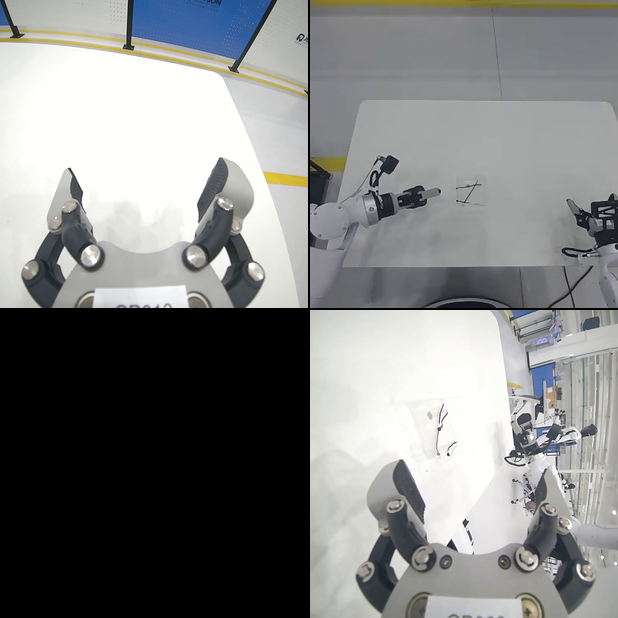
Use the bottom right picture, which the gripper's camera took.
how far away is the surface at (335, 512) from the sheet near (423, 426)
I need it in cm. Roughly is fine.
About 16 cm.

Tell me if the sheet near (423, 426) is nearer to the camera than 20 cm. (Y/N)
N.

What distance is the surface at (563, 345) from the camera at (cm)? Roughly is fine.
About 384 cm.

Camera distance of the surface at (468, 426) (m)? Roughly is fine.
About 0.36 m.

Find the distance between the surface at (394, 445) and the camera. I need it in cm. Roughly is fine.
About 20 cm.

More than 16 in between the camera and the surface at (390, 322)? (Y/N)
N.

